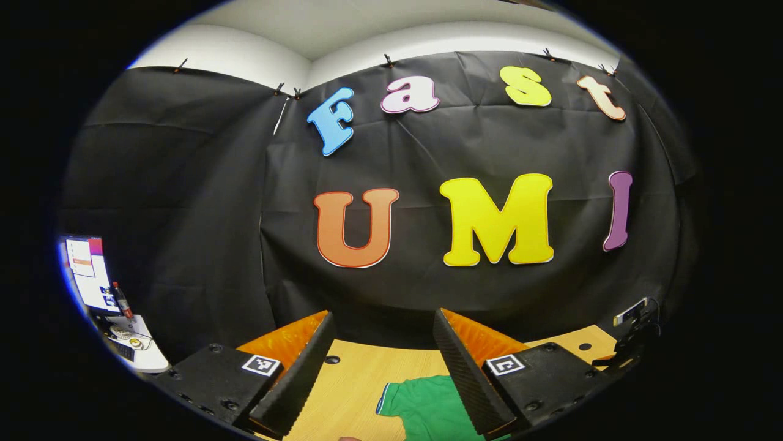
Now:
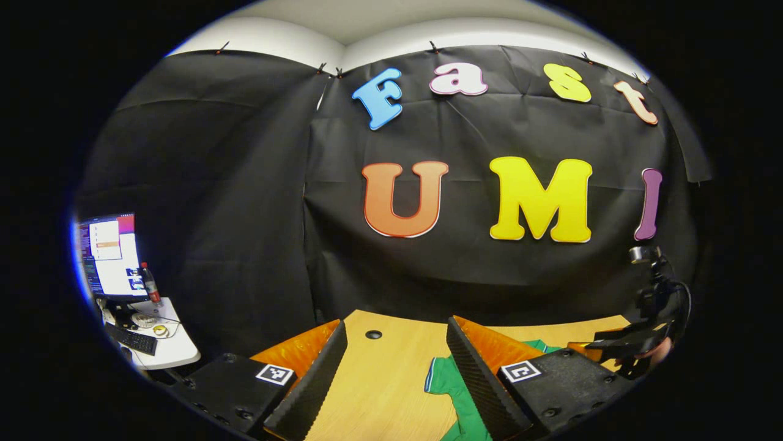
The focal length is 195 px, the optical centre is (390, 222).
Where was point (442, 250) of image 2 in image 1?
[394, 279]
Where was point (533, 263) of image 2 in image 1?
[491, 287]
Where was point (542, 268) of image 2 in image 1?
[506, 292]
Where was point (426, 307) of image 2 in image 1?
[385, 335]
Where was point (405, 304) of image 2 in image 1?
[364, 331]
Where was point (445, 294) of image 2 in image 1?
[402, 323]
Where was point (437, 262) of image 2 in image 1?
[389, 291]
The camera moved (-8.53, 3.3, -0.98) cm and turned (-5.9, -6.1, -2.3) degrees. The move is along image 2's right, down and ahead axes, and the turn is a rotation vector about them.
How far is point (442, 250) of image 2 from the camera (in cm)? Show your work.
Same point in image 1: (394, 279)
Lens distortion: too large to triangulate
Depth ≈ 51.6 cm
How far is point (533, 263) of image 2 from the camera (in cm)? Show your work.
Same point in image 1: (491, 287)
Lens distortion: too large to triangulate
Depth ≈ 43.0 cm
